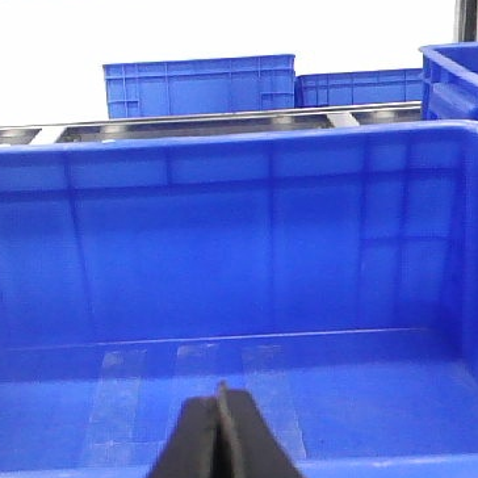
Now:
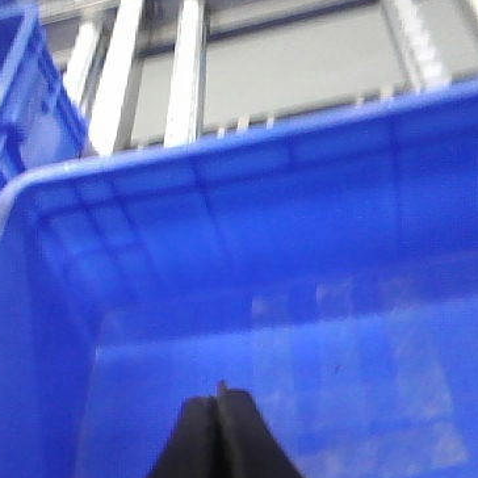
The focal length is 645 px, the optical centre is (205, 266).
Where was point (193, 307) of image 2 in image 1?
[38, 354]
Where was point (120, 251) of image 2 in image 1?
out of view
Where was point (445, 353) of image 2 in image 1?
[307, 413]
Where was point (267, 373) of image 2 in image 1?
[105, 420]
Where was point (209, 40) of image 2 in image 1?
hidden
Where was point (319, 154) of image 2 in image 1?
[196, 177]
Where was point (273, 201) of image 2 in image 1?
[144, 227]
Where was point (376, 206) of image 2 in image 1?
[249, 252]
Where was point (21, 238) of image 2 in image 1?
out of view
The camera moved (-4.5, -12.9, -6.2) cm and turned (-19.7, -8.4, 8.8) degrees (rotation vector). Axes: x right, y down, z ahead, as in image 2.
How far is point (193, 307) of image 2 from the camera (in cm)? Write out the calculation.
Match in image 1: (38, 354)
Lens distortion: small
Corrected for the turn = (38, 354) rotated by (19.7, 8.4, -8.8) degrees = (134, 148)
Disparity in y = 148 - 307 = -159 px
Pixels from centre = 148 - 266 = -118 px
Depth = (focal length * move down - pixels from centre * move ahead) / disparity = (645 * (-12.9) - (-118) * (-6.2)) / (-159) = (-8320.5 - 731.6) / (-159) = -9052.1 / (-159) = 56.9 cm
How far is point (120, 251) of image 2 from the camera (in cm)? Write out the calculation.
Match in image 1: out of view, so can't triangulate
Depth by eye ~ 53.2 cm
